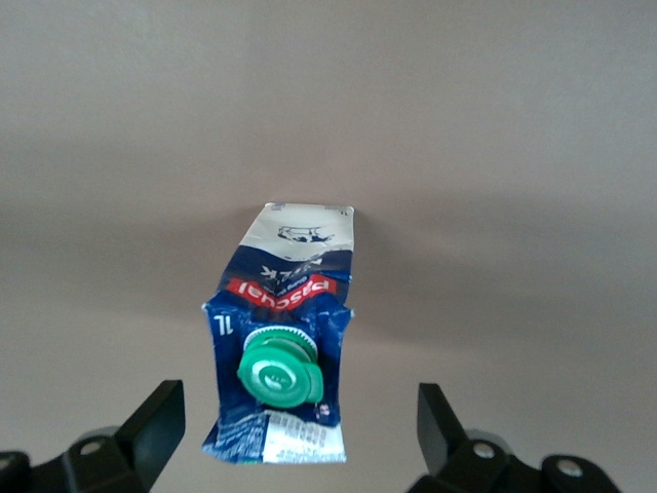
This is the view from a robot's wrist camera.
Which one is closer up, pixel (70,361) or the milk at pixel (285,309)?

The milk at pixel (285,309), by the look of it.

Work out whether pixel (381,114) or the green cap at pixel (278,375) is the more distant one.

Pixel (381,114) is further away.

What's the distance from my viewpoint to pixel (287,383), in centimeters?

It's about 15.7 cm away.

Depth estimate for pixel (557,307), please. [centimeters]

It's roughly 36.4 cm from the lens.

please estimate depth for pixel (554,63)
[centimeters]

Depth: 29.8 cm.

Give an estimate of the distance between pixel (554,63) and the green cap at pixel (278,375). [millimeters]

It comes to 304 mm.

